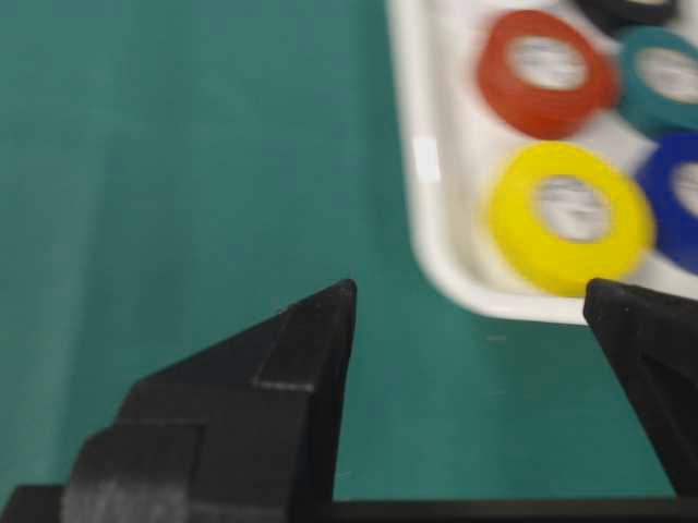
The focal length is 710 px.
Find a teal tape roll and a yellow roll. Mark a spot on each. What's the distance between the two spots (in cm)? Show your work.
Teal tape roll: at (658, 60), depth ≈ 38.5 cm
Yellow roll: at (570, 222), depth ≈ 34.8 cm
Offset across the image ≈ 10.9 cm
Depth offset = 38.5 − 34.8 = 3.7 cm
Total distance = √(offset across the image² + depth offset²) = √(10.9² + 3.7²) = 11.5 cm
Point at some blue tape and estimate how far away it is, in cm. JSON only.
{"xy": [677, 223], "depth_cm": 33.8}
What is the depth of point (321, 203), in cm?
33.0
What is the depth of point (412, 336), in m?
0.308
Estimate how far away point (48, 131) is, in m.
0.319
